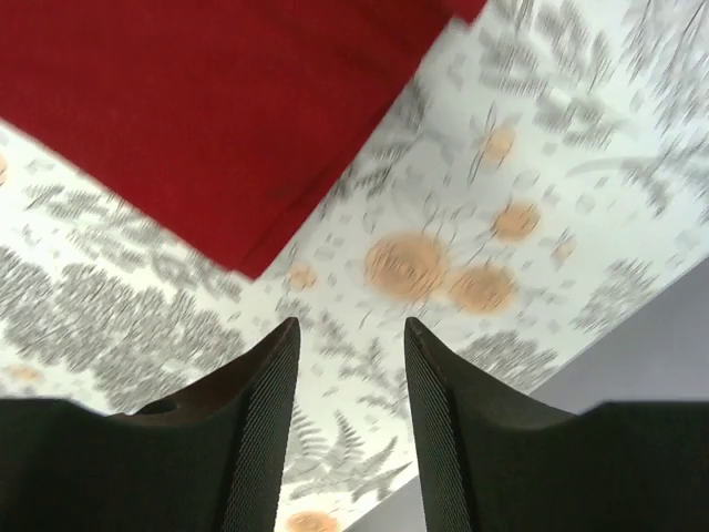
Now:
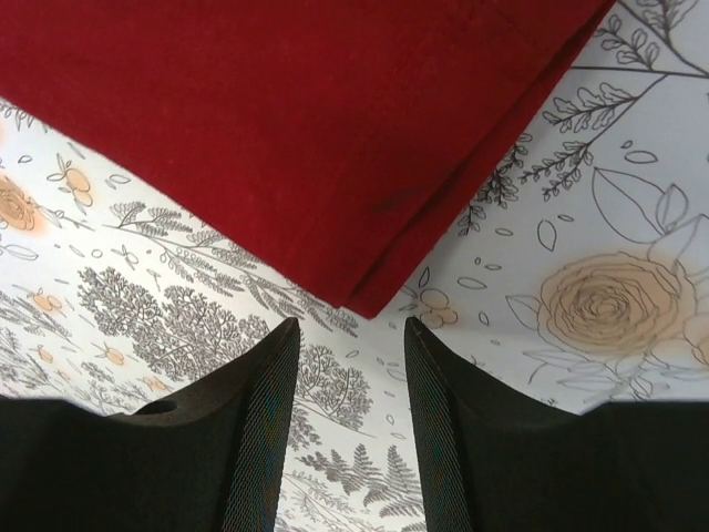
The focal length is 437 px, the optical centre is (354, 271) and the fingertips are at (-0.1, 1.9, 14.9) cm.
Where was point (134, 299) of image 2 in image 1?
[23, 278]
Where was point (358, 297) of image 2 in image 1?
[244, 267]
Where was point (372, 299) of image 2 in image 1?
[255, 268]
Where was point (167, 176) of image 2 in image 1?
[102, 166]
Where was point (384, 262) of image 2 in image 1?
[270, 237]
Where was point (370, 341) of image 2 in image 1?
[251, 303]
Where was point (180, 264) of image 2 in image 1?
[86, 242]
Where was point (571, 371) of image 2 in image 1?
[385, 316]
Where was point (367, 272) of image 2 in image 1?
[256, 244]
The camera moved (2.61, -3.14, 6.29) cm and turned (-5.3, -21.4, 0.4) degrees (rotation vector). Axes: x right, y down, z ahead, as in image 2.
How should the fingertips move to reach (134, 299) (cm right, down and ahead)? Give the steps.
Same point in image 1: (23, 278)
Lens distortion: small
Corrected for the turn = (23, 278) rotated by (5.3, 21.4, -0.4) degrees = (230, 241)
Shift in x = 230 - 134 = 96 px
Pixels from centre = 230 - 354 = -124 px
Depth = (focal length * move right - pixels from centre * move ahead) / shift = (437 * 2.61 - (-124) * 6.29) / 96 = (1140.57 - (-779.96)) / 96 = 1920.53 / 96 = 20.0 cm
Right of the camera = (x - centre x) * depth / focal length = (134 - 354) * 20.0 / 437 = -10.1 cm
Down from the camera = (y - centre y) * depth / focal length = (299 - 271) * 20.0 / 437 = 1.3 cm
From the fingertips = (right, down, depth) - fingertips = (-10.1, 1.3, 20.0) - (-0.1, 1.9, 14.9) = (-10.0, -0.6, 5.1) cm
Is that point where the fingertips would close? no
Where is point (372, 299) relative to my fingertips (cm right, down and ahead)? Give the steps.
Same point in image 1: (255, 268)
Lens distortion: small
Corrected for the turn = (255, 268) rotated by (5.3, 21.4, -0.4) degrees = (420, 227)
Shift in y = 227 - 299 = -72 px
Pixels from centre = 227 - 271 = -44 px
Depth = (focal length * move down - pixels from centre * move ahead) / shift = (437 * (-3.14) - (-44) * 6.29) / (-72) = (-1372.18 - (-276.76)) / (-72) = -1095.42 / (-72) = 15.2 cm
Right of the camera = (x - centre x) * depth / focal length = (372 - 354) * 15.2 / 437 = 0.6 cm
Down from the camera = (y - centre y) * depth / focal length = (299 - 271) * 15.2 / 437 = 1.0 cm
From the fingertips = (right, down, depth) - fingertips = (0.6, 1.0, 15.2) - (-0.1, 1.9, 14.9) = (0.7, -0.9, 0.3) cm
Is that point where the fingertips would close? maybe
